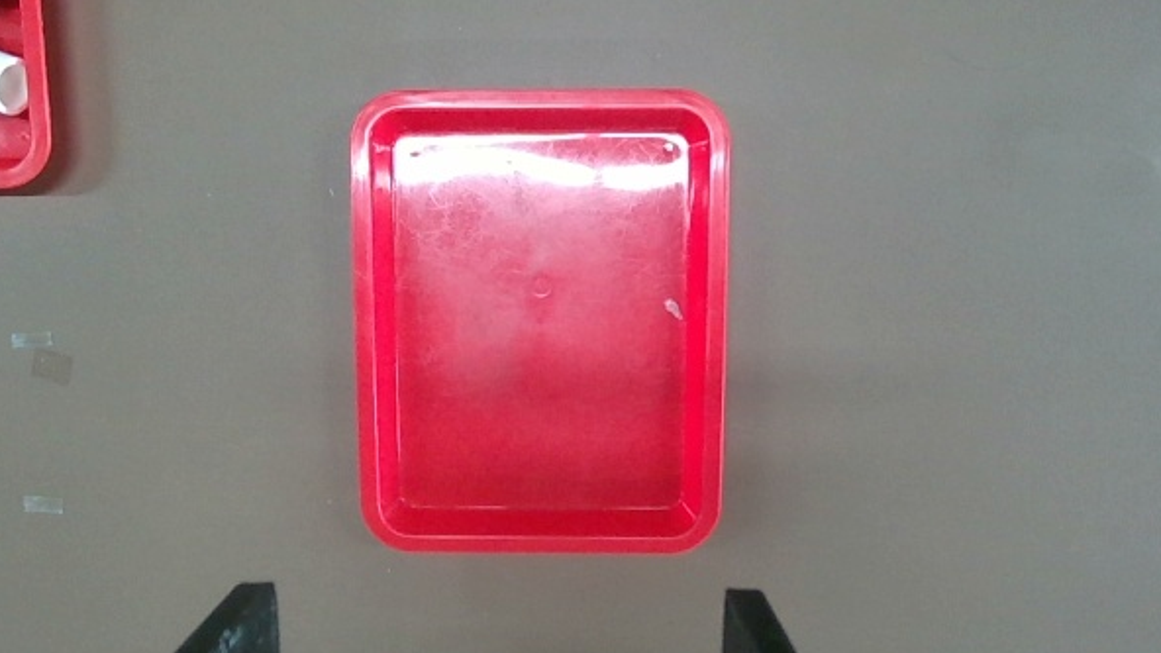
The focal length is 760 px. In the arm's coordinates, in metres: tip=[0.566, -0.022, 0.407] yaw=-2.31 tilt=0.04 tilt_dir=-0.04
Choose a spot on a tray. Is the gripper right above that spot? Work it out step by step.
Tray: at (542, 228)
Where the gripper would land: (554, 361)
Offset right in the image ≈ -0.008 m
Offset up in the image ≈ 0.101 m
Image right, in the arm's axes = (cos(yaw), sin(yaw)) = (cos(-2.31), sin(-2.31)) = (-0.674, -0.739)
Image up, in the arm's axes = (-sin(yaw), cos(yaw)) = (0.739, -0.674)
Move = offset right * image right + offset up * image up = -0.008 * (-0.674, -0.739) + 0.101 * (0.739, -0.674) = (0.080, -0.062) m
Target = tip + move = (0.566, -0.022) + (0.080, -0.062) = (0.646, -0.084) m
Length of the move = sqrt(0.080^2 + (-0.062)^2) = 0.101 m
Lined up (within 0.02 m)? 0.101 >= 0.02, so no
